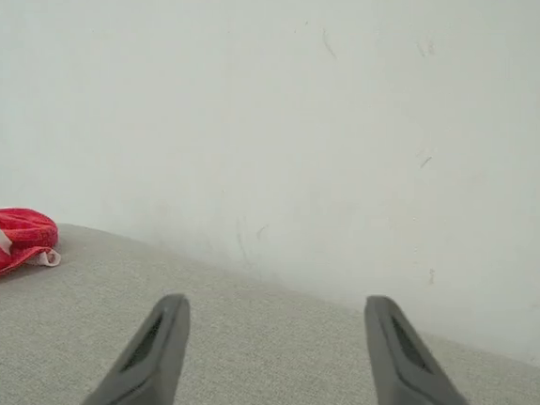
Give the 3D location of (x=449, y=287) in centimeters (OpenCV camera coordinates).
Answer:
(19.9, 9.4, 50.6)

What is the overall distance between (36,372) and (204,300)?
0.516ft

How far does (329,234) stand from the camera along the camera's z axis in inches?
22.41

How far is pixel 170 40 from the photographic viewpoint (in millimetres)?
606

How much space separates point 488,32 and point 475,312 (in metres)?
0.283

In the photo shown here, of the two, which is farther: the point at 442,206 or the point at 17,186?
the point at 17,186

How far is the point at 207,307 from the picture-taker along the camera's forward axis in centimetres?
42.1

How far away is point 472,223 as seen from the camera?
47.0cm

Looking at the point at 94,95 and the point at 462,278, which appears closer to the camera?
the point at 462,278

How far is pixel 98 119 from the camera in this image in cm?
72.9

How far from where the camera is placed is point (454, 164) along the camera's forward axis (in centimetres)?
46.3

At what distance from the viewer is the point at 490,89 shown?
1.396 ft

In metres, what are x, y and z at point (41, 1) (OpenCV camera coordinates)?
(-0.336, -0.294, 0.709)

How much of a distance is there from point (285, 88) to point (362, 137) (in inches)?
4.16

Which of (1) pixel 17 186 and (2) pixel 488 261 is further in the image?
(1) pixel 17 186

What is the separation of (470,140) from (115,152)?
515 millimetres

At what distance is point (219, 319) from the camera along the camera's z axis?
40.0 centimetres

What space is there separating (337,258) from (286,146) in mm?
151

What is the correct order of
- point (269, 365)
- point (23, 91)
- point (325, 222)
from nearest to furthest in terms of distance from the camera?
point (269, 365) → point (325, 222) → point (23, 91)

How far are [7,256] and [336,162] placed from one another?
0.360 meters

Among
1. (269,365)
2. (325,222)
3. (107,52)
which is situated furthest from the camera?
(107,52)

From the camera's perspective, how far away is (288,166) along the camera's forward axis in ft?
1.869

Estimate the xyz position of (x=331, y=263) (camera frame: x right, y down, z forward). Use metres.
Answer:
(0.076, 0.077, 0.581)
